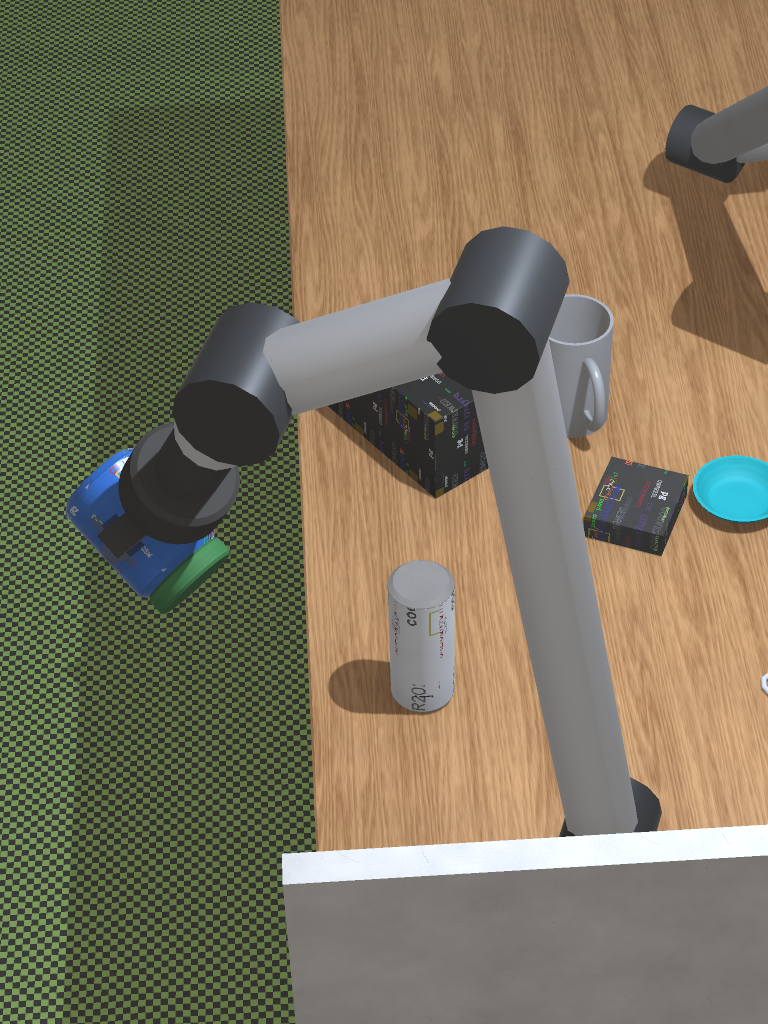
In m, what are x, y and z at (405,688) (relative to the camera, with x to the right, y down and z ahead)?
(0.018, 0.144, 1.848)

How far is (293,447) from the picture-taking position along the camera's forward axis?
316.0cm

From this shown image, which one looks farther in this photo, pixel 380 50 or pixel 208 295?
pixel 208 295

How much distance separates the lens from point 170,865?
8.718ft

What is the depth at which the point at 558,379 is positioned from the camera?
80.76 inches

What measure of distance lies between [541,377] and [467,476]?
74.1 centimetres

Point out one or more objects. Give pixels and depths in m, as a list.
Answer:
- bowl [734,488]: 2.041 m
- mug [582,362]: 2.034 m

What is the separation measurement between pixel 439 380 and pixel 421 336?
726 millimetres

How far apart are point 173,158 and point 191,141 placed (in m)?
0.05

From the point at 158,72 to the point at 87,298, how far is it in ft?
1.97

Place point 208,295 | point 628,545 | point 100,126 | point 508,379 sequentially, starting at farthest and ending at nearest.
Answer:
point 100,126, point 208,295, point 628,545, point 508,379

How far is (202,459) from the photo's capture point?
1.38 m

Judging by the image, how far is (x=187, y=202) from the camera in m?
3.56

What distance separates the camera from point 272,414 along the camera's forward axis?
1297 millimetres

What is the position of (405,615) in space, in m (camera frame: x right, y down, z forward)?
(0.017, 0.082, 1.785)

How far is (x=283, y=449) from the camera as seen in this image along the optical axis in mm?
3158

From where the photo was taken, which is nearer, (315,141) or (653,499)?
(653,499)

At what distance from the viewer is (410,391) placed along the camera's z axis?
200.7 cm
